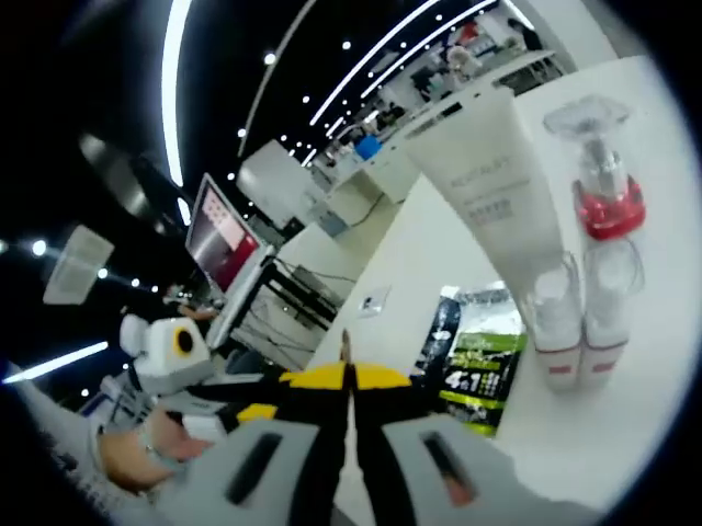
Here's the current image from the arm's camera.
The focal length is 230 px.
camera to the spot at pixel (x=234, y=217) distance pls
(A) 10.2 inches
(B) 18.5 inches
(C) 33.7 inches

(B) 18.5 inches

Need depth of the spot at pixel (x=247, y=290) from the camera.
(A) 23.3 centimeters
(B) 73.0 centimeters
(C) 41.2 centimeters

(C) 41.2 centimeters

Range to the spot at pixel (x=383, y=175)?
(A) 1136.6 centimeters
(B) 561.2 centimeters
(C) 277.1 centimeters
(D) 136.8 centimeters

(C) 277.1 centimeters

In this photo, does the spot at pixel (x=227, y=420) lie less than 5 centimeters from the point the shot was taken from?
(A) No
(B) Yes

(A) No

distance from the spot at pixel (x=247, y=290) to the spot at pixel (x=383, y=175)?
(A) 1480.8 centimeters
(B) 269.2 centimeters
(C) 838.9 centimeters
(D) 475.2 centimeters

(B) 269.2 centimeters

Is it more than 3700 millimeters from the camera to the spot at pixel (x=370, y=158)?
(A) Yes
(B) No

(B) No

